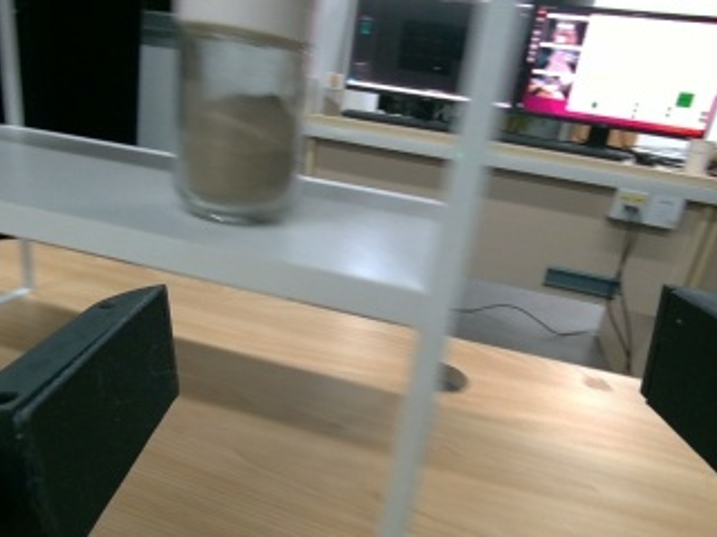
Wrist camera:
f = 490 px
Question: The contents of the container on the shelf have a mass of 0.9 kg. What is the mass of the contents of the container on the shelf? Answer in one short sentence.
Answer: The contents have a mass of 0.9 kg.

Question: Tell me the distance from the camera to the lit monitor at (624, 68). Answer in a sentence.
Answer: The range from the camera to the lit monitor at (624, 68) is 1.473 metres.

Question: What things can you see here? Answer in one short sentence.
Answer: I can see a glass jar, a metal shelf, a wooden tabletop, two screens, some cables and two black gripper fingers.

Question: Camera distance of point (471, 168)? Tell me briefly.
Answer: Point (471, 168) is at a depth of 0.138 metres.

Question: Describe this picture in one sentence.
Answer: A slightly blurry view between two black gripper fingers shows a pale shelf standing on a wooden table, with computer screens on a desk in the background.

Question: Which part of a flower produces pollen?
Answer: The anther

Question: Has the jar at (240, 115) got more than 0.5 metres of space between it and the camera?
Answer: No.

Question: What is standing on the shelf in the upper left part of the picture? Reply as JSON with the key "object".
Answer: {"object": "glass jar"}

